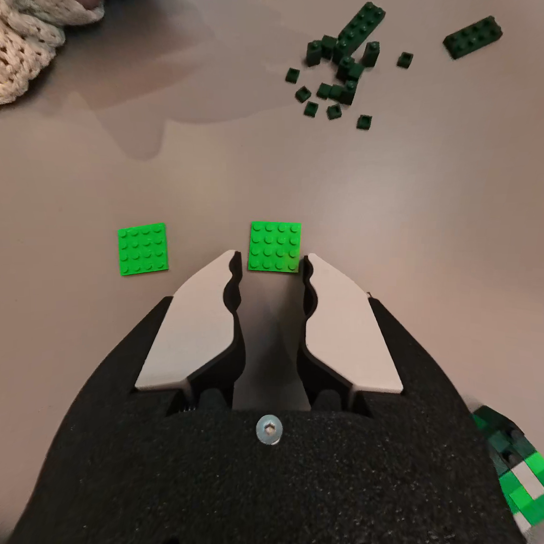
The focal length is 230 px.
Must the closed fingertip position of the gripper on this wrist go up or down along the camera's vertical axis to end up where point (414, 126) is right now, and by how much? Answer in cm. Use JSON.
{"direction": "up", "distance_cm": 8.7}

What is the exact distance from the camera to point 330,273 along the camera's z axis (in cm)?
10.7

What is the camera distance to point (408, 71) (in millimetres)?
155

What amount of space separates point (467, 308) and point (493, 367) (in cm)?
3.5

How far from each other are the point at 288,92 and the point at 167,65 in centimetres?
9.4

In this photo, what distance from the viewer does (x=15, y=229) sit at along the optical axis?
164 millimetres

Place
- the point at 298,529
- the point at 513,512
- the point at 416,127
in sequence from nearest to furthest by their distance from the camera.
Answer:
the point at 298,529 < the point at 513,512 < the point at 416,127

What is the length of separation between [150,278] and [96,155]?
0.331ft

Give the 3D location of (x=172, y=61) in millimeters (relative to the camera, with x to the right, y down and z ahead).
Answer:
(-74, -156, 170)

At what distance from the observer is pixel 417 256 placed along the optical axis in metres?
0.142

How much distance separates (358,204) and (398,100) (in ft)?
0.255

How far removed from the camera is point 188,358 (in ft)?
0.223

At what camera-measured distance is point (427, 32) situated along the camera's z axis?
0.157 meters

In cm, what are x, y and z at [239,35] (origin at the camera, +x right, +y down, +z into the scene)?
(-2.4, -17.4, 16.8)

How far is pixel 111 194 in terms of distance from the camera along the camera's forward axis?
16.2 centimetres

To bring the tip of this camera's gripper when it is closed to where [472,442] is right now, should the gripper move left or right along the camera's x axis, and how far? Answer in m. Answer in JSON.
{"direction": "right", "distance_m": 0.045}

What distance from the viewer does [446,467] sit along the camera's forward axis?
1.86 inches

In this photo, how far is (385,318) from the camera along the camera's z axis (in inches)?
3.28

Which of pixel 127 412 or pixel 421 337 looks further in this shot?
pixel 421 337

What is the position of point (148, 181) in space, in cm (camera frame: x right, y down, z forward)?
(-8.7, -6.4, 16.1)

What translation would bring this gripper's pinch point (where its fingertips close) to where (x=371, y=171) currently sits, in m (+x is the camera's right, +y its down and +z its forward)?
(0.065, -0.057, 0.007)

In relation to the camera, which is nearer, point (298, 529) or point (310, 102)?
point (298, 529)

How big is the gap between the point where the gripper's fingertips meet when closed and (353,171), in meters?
0.079

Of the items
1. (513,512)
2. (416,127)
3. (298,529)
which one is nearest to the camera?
(298,529)

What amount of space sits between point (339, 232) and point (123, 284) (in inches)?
5.81

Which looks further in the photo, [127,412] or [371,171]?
[371,171]
